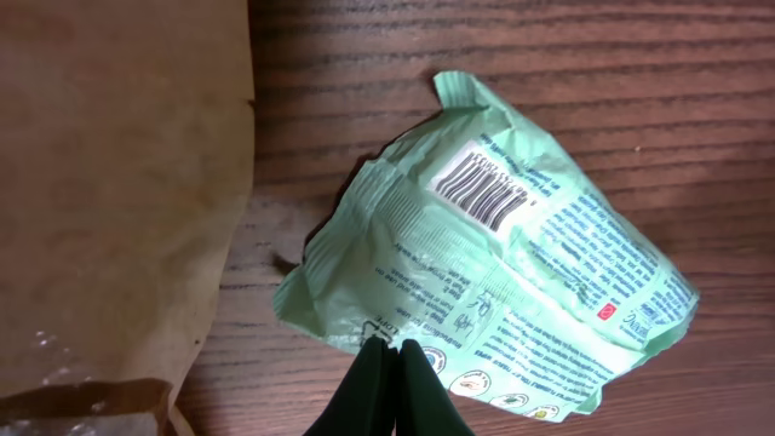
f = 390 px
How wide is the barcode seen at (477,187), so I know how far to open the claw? To grasp the barcode seen at (477,187), the gripper must open about 0.013m.
